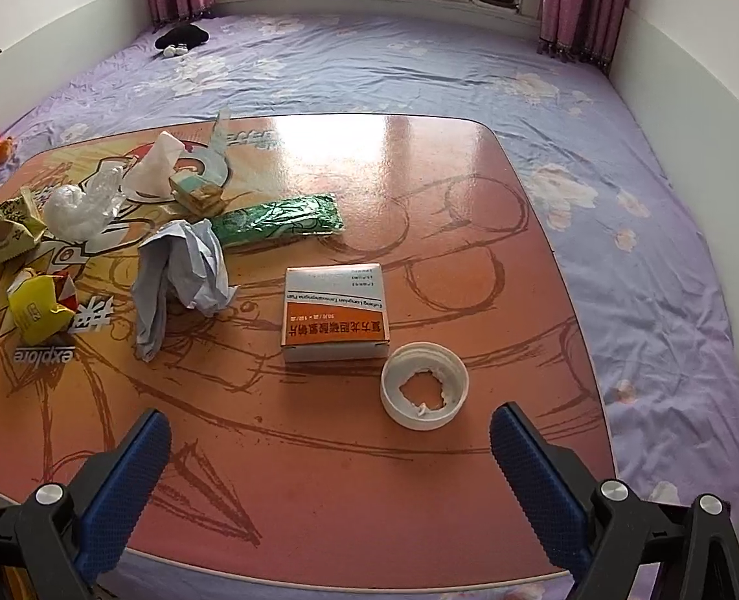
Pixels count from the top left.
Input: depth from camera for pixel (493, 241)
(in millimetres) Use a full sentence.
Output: Along the camera's viewing axis, pixel (493, 241) is 246 millimetres out.
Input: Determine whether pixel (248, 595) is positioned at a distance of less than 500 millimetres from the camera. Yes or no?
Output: Yes.
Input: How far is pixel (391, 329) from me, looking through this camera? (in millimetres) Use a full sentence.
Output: Measured from the camera, pixel (391, 329) is 201 millimetres away.
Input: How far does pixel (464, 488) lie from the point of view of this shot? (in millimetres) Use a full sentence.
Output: The scene depth at pixel (464, 488) is 151 millimetres.
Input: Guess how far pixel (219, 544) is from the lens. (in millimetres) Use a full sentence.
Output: Seen from the camera, pixel (219, 544) lies at a depth of 131 millimetres.
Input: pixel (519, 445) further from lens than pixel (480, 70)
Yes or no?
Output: No.
